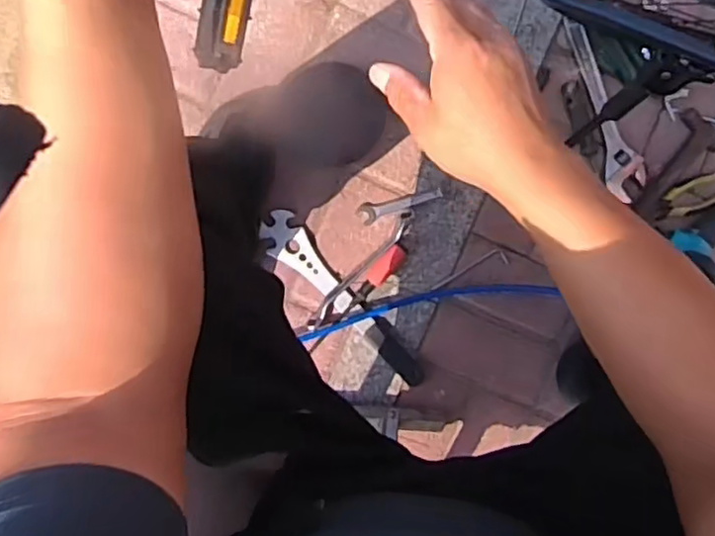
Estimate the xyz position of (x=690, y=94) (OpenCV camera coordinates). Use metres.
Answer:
(0.495, -0.258, 0.932)

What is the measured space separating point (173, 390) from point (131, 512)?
7.3 cm

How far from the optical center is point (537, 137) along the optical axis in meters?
0.386

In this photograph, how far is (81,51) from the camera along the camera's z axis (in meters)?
0.302

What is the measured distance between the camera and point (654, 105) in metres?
0.933

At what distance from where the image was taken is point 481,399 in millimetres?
946

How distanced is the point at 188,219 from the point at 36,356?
100 millimetres

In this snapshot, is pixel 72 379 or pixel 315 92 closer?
pixel 72 379

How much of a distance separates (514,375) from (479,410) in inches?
2.94

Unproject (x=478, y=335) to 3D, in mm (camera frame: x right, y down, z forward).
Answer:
(178, 100, 945)

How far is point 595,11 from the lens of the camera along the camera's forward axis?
0.656 metres

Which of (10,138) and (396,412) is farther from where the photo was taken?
(396,412)

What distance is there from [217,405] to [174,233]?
146mm

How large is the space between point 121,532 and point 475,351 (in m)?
0.704

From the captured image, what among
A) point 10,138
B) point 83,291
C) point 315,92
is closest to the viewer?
point 10,138

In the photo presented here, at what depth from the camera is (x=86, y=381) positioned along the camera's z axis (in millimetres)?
333

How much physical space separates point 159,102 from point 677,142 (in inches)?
32.95

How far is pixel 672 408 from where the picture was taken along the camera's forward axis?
0.373 m

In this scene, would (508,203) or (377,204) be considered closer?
(508,203)

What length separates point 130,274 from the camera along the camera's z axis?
0.331 m

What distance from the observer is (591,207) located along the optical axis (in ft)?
1.271

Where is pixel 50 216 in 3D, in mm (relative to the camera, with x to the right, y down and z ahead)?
(-143, -24, 315)

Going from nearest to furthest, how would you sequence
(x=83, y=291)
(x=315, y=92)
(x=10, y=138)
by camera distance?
(x=10, y=138), (x=83, y=291), (x=315, y=92)
